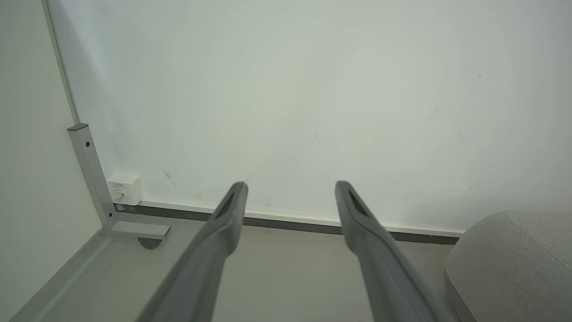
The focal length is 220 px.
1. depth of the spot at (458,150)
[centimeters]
It's roughly 65.9 centimeters from the lens.
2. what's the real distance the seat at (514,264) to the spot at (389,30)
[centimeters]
About 58.8 centimeters apart.
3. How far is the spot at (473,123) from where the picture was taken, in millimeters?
The spot at (473,123) sits about 617 millimeters away.
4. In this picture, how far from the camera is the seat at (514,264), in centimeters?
Estimated at 42.0 centimeters.
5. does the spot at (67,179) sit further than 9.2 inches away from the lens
Yes
